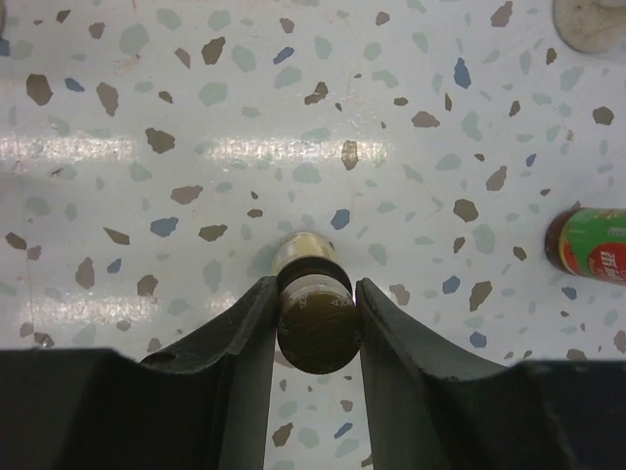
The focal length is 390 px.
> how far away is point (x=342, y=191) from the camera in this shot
0.274 metres
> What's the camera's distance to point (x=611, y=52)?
0.296 metres
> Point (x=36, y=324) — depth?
0.251 metres
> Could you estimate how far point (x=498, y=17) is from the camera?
0.280 metres
